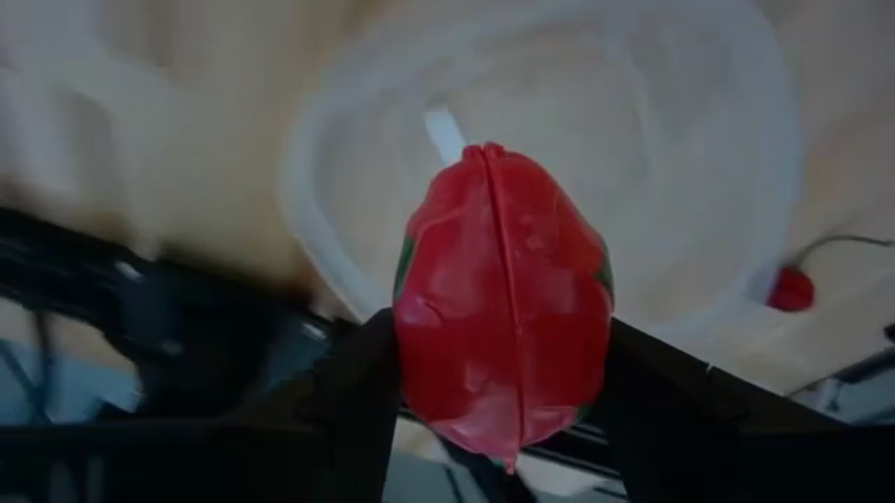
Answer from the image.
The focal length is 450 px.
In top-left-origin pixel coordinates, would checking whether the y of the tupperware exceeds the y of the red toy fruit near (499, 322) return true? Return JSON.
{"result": "no"}
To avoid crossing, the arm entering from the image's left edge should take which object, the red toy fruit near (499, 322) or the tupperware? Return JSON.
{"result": "the red toy fruit"}
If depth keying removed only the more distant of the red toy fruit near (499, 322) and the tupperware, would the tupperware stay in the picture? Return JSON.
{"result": "no"}
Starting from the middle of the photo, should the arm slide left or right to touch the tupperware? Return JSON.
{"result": "right"}
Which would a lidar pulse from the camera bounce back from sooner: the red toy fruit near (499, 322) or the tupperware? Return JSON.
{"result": "the red toy fruit"}
